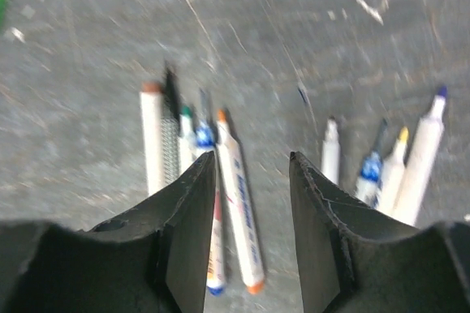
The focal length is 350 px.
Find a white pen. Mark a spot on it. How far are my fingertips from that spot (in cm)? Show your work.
Where the fingertips would meet: at (252, 159), depth ≈ 15.0 cm
White pen: at (242, 219), depth ≈ 21.0 cm
Ahead = object depth − fingertip depth = 21.0 − 15.0 = 6.0 cm
Right of the fingertips ≈ -0.7 cm
Down from the fingertips ≈ 4.3 cm
Straight-line distance = √(ahead² + right² + down²) = √(6.0² + (-0.7)² + 4.3²) = 7.4 cm
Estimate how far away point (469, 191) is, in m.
0.193
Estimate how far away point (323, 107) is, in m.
0.206
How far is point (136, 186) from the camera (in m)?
0.232
